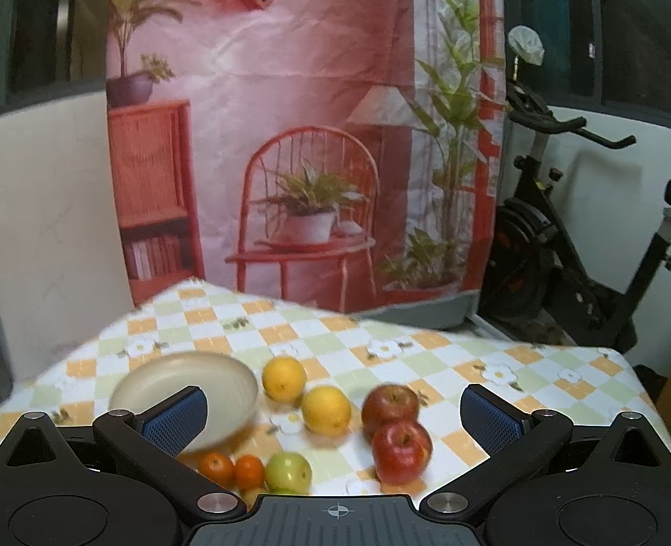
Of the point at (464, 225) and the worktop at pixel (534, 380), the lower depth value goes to the worktop at pixel (534, 380).
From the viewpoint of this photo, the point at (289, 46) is 90.2 centimeters away.
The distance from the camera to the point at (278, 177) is 102.9 centimeters.
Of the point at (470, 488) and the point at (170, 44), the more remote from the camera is the point at (170, 44).
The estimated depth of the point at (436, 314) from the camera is 144.7 centimeters.
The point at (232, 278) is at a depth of 108.2 centimeters.
